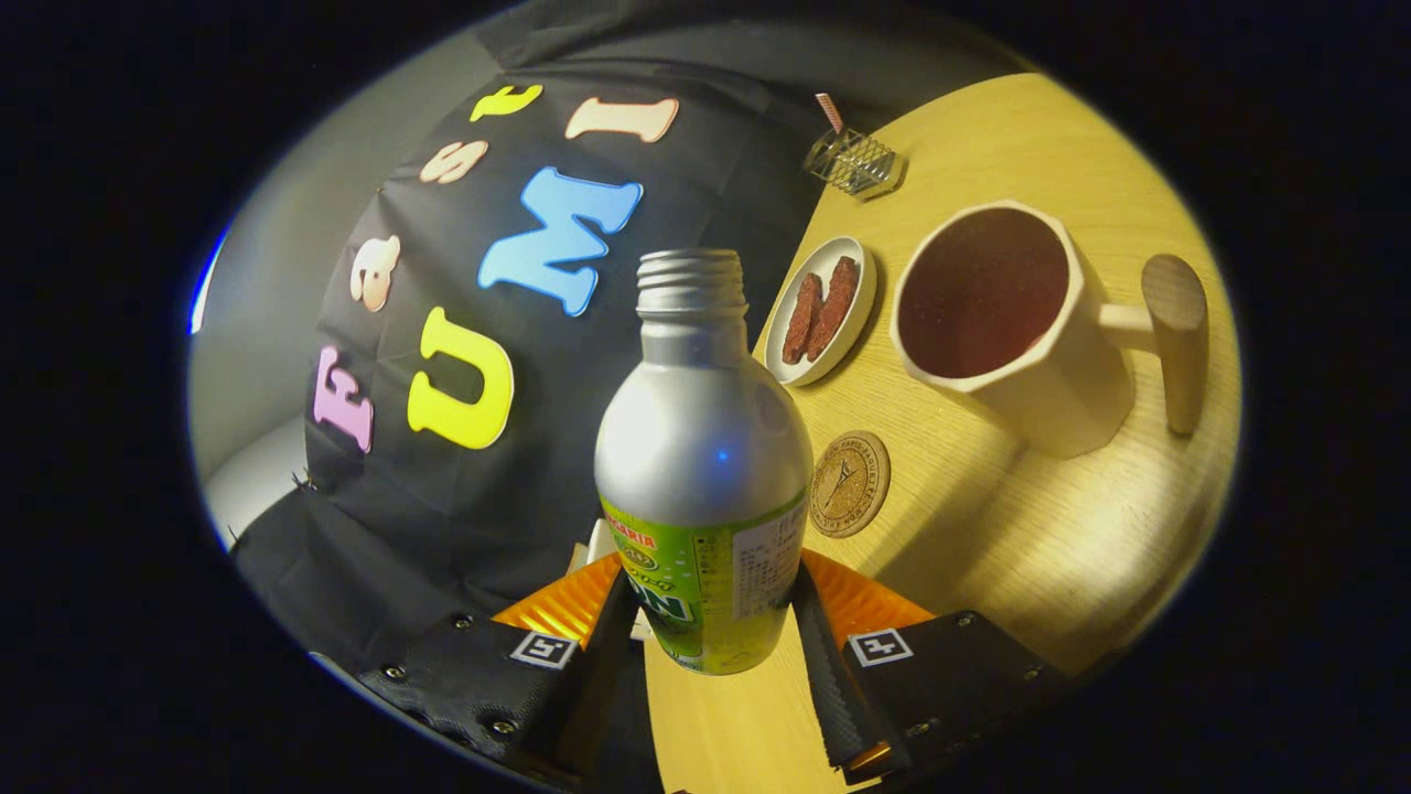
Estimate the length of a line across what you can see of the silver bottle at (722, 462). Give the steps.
Physical span ~ 5.6 cm
Edges: (595, 449), (809, 471)
Span in pixels = sqrt((809 - 595)**2 + (471 - 449)**2) = 215 px
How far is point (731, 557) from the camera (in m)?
0.087
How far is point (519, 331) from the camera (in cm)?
62.9
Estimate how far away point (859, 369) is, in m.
0.299
